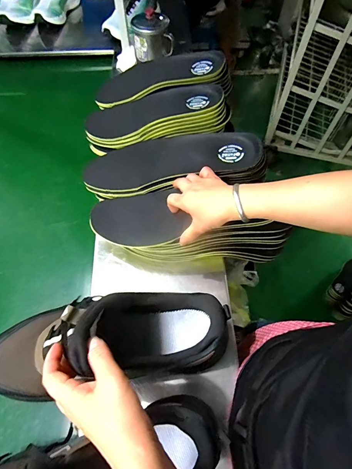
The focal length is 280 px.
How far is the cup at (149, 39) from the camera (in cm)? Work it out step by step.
Endpoints: (146, 11), (157, 58)
Real size ≈ 12.9 cm
Size in pixels = √((157 - 146)² + (58 - 11)²) = 48 px
Distance = focal length · real size / size in pixels = 280 · 12.9 / 48 = 75.2 cm
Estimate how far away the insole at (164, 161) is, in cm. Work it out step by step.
Endpoints: (83, 175), (264, 153)
Real size ≈ 32.4 cm
Size in pixels = √((264 - 83)² + (175 - 153)²) = 182 px
Distance = focal length · real size / size in pixels = 280 · 32.4 / 182 = 49.8 cm
